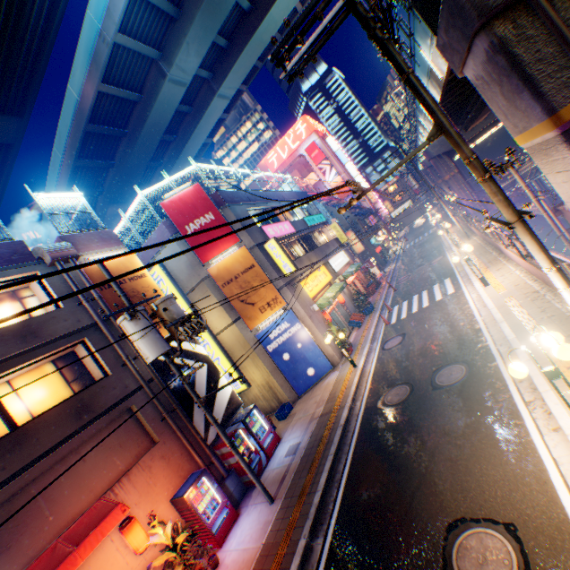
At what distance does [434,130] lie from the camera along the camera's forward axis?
16.5 ft

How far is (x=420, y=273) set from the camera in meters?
24.4

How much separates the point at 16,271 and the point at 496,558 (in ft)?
48.6

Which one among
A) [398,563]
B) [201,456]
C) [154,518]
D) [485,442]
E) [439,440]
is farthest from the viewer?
[201,456]

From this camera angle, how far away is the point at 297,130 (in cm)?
6149

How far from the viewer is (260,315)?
1656cm

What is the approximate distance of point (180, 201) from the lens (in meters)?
16.7

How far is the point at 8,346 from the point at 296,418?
38.1 ft

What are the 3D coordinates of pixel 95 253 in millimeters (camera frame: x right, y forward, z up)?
(-8267, 12509, 1380)

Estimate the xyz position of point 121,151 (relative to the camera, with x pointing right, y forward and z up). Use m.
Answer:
(-14.73, 25.84, 12.05)

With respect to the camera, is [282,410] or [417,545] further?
[282,410]

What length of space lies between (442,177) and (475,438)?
3638 cm

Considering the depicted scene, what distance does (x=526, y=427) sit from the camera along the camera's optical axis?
6478 mm

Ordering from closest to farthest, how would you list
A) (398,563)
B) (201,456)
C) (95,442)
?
(398,563), (95,442), (201,456)

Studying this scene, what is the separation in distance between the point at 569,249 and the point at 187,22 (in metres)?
25.9

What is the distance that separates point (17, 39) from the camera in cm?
1629

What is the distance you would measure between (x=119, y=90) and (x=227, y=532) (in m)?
27.2

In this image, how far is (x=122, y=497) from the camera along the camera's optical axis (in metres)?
8.80

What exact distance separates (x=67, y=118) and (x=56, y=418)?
79.4 feet

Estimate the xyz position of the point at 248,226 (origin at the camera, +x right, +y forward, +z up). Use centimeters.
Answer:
(-50, 394, 80)

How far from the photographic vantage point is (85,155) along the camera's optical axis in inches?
964

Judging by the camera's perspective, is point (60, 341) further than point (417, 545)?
Yes
